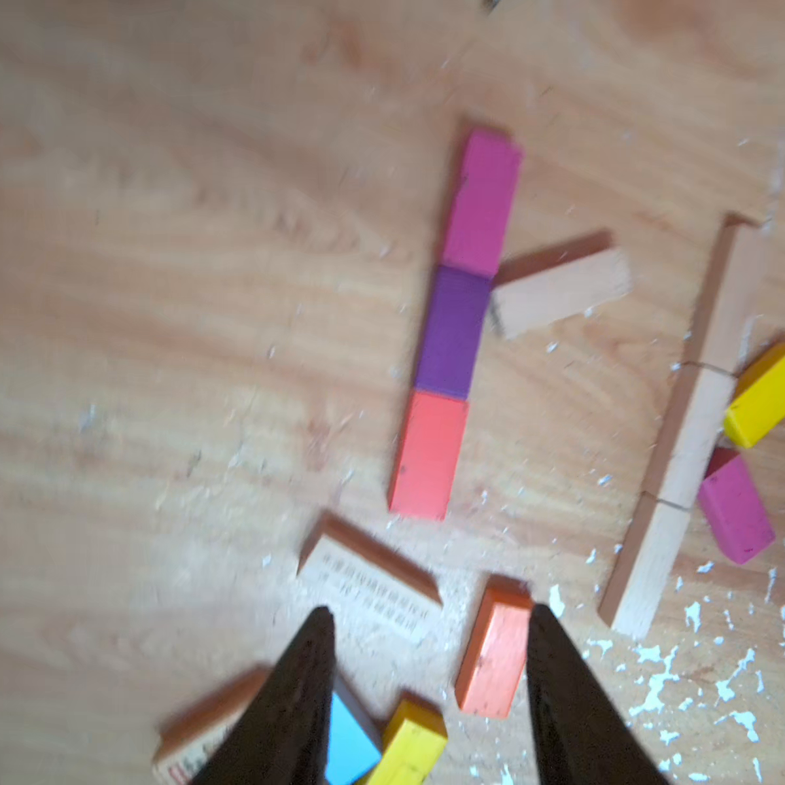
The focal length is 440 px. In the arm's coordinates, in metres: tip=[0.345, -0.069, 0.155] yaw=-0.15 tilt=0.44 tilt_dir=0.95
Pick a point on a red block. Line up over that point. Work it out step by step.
Red block: at (430, 455)
Spot straight below the gripper: (374, 458)
Error right in the picture: about 0.027 m
Error up in the picture: about 0.004 m
Picture right, in the arm's axes = (cos(yaw), sin(yaw)) = (cos(-0.15), sin(-0.15)) = (0.989, -0.149)
Picture up, in the arm's axes = (-sin(yaw), cos(yaw)) = (0.149, 0.989)
Move = error right * picture right + error up * picture up = 0.027 * (0.989, -0.149) + 0.004 * (0.149, 0.989) = (0.027, 0.000) m
Goal = tip + move = (0.345, -0.069) + (0.027, 0.000) = (0.372, -0.069) m
Distance to move = sqrt(0.027^2 + 0.000^2) = 0.027 m
Already lined up (within 0.02 m)? 0.027 >= 0.02, so no
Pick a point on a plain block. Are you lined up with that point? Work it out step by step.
Plain block: at (560, 292)
Spot straight below the gripper: (374, 458)
Error right in the picture: about 0.094 m
Error up in the picture: about 0.081 m
Picture right, in the arm's axes = (cos(yaw), sin(yaw)) = (cos(-0.15), sin(-0.15)) = (0.989, -0.149)
Picture up, in the arm's axes = (-sin(yaw), cos(yaw)) = (0.149, 0.989)
Move = error right * picture right + error up * picture up = 0.094 * (0.989, -0.149) + 0.081 * (0.149, 0.989) = (0.105, 0.066) m
Goal = tip + move = (0.345, -0.069) + (0.105, 0.066) = (0.450, -0.003) m
Distance to move = sqrt(0.105^2 + 0.066^2) = 0.124 m
Lined up (within 0.02 m)? 0.124 >= 0.02, so no
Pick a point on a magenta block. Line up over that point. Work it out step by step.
Magenta block: at (734, 509)
Spot straight below the gripper: (374, 458)
Error right in the picture: about 0.209 m
Error up in the picture: about -0.035 m
Picture right, in the arm's axes = (cos(yaw), sin(yaw)) = (cos(-0.15), sin(-0.15)) = (0.989, -0.149)
Picture up, in the arm's axes = (-sin(yaw), cos(yaw)) = (0.149, 0.989)
Move = error right * picture right + error up * picture up = 0.209 * (0.989, -0.149) + (-0.035) * (0.149, 0.989) = (0.201, -0.066) m
Goal = tip + move = (0.345, -0.069) + (0.201, -0.066) = (0.546, -0.135) m
Distance to move = sqrt(0.201^2 + (-0.066)^2) = 0.212 m
Already lined up (within 0.02 m)? 0.212 >= 0.02, so no
